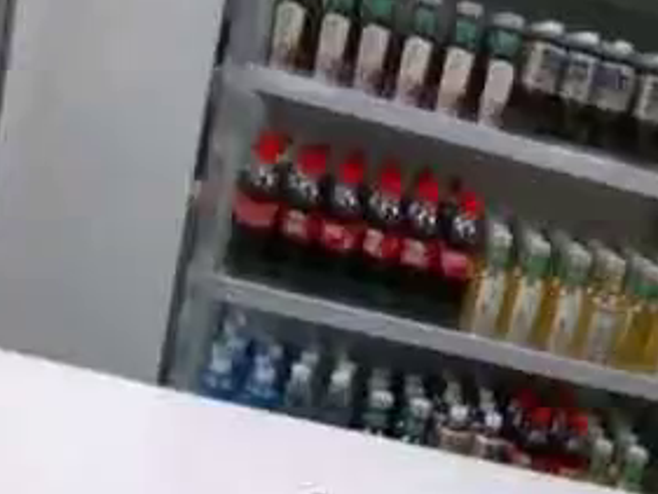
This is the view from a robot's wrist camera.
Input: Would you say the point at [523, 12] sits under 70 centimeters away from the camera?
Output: no
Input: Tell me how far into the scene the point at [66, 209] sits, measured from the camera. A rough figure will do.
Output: 199 centimeters
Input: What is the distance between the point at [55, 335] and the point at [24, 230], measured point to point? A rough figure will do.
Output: 27 centimeters
